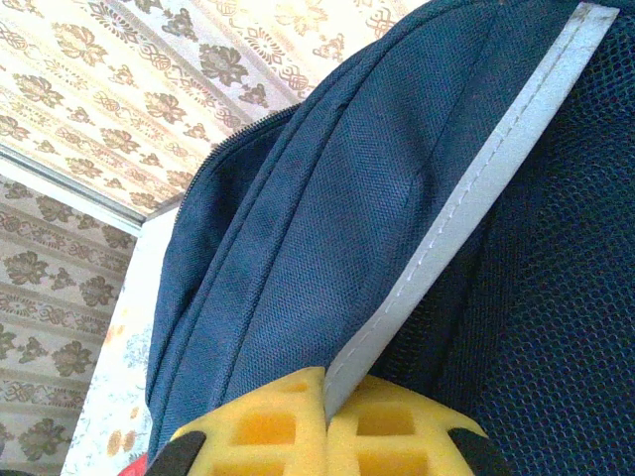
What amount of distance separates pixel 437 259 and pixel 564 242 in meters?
0.046

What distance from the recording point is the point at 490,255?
0.099 m

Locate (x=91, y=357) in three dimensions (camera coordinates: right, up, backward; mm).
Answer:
(-470, -246, -788)

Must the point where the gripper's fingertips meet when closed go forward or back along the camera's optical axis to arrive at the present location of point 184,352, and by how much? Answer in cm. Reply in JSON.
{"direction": "forward", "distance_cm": 4.2}

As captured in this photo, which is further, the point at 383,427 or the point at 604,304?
the point at 604,304

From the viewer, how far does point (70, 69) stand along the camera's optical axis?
0.566 m

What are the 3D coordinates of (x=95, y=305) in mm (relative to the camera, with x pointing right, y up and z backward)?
(-479, -145, -819)

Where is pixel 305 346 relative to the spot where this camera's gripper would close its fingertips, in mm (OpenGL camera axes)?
(-5, 9, -3)

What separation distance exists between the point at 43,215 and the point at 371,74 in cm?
88.2

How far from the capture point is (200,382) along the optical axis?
0.125 meters

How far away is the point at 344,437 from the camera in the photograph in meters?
0.061

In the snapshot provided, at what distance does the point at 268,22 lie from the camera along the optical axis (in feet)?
1.572

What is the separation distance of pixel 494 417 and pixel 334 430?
5.2 centimetres

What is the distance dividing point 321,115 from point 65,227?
2.860ft

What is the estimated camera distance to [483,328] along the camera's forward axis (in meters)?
0.099

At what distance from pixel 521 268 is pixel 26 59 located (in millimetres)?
711

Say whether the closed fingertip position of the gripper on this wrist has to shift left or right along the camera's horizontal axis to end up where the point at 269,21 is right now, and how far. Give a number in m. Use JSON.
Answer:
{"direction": "left", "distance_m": 0.065}

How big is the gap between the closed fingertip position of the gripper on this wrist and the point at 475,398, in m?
0.038

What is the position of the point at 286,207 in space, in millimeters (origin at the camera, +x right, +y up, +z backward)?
(-10, 9, -115)

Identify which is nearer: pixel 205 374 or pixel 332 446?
pixel 332 446

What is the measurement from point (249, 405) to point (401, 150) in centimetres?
6.8

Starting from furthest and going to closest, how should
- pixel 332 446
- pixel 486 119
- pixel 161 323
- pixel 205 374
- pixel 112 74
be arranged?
pixel 112 74 > pixel 161 323 > pixel 205 374 > pixel 486 119 > pixel 332 446

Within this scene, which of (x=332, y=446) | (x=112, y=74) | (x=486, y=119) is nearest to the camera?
(x=332, y=446)

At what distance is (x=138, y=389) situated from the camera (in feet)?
1.985

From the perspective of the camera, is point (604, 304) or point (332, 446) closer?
point (332, 446)

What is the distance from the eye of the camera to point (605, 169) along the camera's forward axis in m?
0.098

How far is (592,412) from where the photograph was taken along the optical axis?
0.090 metres
